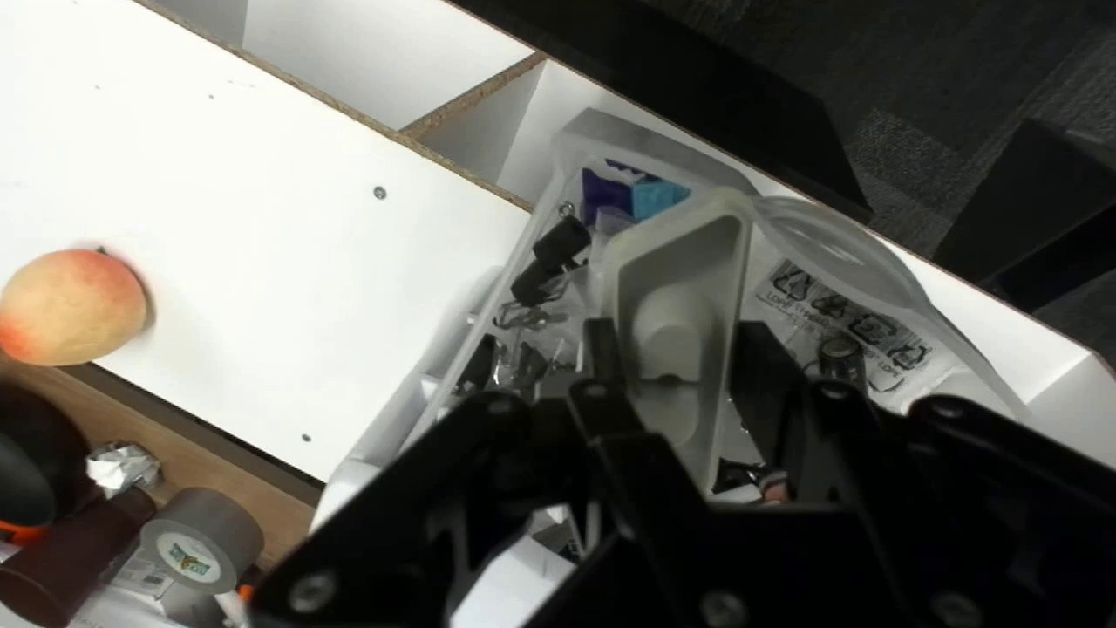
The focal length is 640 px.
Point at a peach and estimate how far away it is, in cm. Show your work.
Location: (71, 299)
Edge pixels: (73, 250), (73, 364)
Size in pixels = 364 − 250 = 114 px
Actual size ≈ 7.1 cm
Depth = focal length × actual size / size in pixels = 640 × 7.1 / 114 = 39.9 cm
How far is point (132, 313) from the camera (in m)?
0.425
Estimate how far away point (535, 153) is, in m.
0.640
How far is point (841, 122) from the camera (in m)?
1.009
